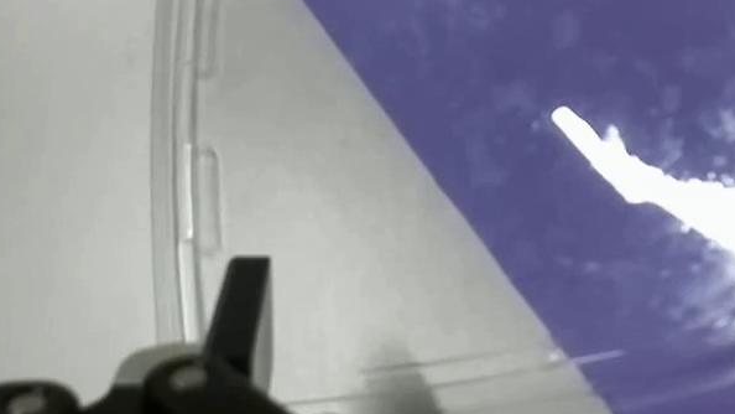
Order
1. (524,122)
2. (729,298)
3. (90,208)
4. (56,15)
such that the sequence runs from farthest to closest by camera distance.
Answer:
(56,15) → (90,208) → (524,122) → (729,298)

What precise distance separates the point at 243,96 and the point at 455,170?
5.9 cm

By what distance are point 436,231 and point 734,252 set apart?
0.061m

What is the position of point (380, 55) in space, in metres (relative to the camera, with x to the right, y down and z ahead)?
(0.003, -0.037, 0.221)

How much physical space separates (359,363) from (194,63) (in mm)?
92

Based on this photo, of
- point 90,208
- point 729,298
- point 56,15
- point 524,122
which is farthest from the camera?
point 56,15

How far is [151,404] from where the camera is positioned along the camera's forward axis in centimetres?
11.0

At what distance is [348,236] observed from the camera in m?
0.207

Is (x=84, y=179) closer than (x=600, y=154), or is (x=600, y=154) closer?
(x=600, y=154)

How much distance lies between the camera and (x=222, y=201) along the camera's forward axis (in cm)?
21.9

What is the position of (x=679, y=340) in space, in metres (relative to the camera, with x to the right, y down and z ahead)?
(0.062, 0.026, 0.181)

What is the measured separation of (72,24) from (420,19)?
100mm

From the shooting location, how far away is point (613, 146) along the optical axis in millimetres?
198

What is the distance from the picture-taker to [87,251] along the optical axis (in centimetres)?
22.5

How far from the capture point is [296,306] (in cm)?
20.5

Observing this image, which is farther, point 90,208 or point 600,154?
point 90,208

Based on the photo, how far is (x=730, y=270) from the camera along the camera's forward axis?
0.183 m

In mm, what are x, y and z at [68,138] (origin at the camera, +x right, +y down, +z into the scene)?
(-79, -18, 238)

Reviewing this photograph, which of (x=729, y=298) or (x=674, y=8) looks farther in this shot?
(x=674, y=8)

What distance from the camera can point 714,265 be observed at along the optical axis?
0.604 feet

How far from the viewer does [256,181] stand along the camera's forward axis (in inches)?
8.59

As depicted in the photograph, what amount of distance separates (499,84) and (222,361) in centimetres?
11.2
